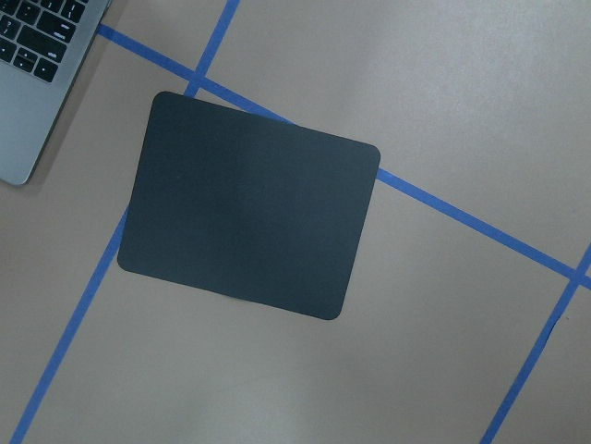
The surface at column 221, row 129 lies at roughly 37.9cm from the camera.
From the viewpoint of this photo, the surface at column 442, row 406 is 40.1cm away.
The 3D distance between the surface at column 149, row 249 and the surface at column 498, row 13 comes to 37.8cm.
From where the picture was taken, the surface at column 201, row 328 is about 39.1cm away.
